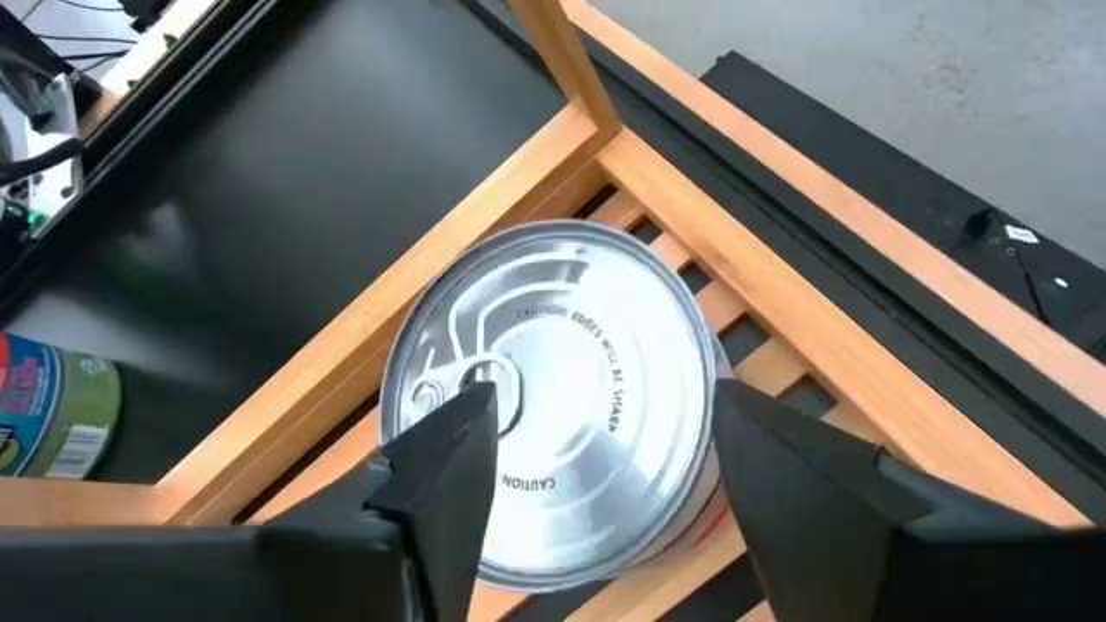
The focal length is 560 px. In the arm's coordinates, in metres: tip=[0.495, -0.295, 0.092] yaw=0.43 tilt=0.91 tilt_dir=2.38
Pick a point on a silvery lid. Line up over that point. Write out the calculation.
Silvery lid: pixel (571, 389)
Spot straight below the gripper: (623, 424)
Gap right in the image ≈ -0.012 m
Gap up in the image ≈ 0.010 m
Image right, in the arm's axes = (cos(yaw), sin(yaw)) = (cos(0.43), sin(0.43)) = (0.909, 0.417)
Image up, in the arm's axes = (-sin(yaw), cos(yaw)) = (-0.417, 0.909)
Move = gap right × image right + gap up × image up = -0.012 × (0.909, 0.417) + 0.010 × (-0.417, 0.909) = (-0.015, 0.004) m
Goal = tip + move = (0.495, -0.295) + (-0.015, 0.004) = (0.480, -0.291) m
Length of the move = √((-0.015)² + 0.004²) = 0.016 m
Already lined up (within 0.02 m)? 0.016 < 0.02, so yes
